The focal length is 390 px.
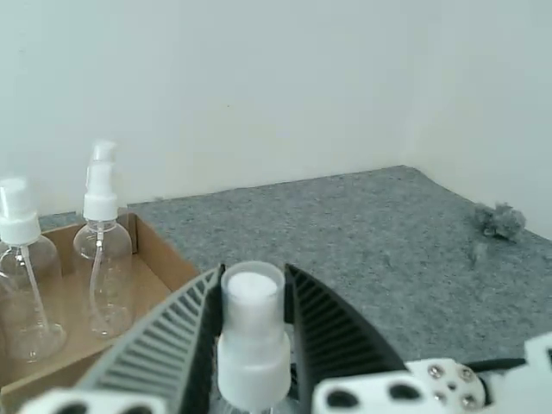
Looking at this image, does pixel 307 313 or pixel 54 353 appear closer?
pixel 307 313

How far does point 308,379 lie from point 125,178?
0.489 m

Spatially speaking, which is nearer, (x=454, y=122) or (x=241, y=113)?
(x=241, y=113)

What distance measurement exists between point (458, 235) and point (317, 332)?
22.98 inches

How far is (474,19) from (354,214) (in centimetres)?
42.3

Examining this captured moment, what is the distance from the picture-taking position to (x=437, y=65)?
2.517 ft

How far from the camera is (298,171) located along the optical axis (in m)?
0.696

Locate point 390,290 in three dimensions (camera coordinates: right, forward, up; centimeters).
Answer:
(13.4, 45.5, -9.5)

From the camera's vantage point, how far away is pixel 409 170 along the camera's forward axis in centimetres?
84.2

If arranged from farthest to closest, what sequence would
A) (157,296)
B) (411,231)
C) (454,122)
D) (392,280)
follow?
(454,122)
(411,231)
(392,280)
(157,296)

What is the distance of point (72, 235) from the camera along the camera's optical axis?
1.222ft

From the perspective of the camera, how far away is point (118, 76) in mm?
458

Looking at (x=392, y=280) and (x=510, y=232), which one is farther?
(x=510, y=232)

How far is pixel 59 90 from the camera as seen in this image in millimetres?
430

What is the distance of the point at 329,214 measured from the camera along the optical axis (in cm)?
60.3

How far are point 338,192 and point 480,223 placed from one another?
0.782 ft

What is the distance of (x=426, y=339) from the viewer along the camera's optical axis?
0.391m

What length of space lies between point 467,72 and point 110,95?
0.620m

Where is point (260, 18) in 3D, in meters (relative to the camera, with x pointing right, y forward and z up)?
(-0.020, 0.524, 0.255)

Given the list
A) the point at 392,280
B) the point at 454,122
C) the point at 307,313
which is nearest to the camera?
the point at 307,313

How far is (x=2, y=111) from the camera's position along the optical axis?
0.409 meters

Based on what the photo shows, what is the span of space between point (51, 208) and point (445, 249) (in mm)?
531

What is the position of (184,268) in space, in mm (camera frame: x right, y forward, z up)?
(-85, 362, -56)
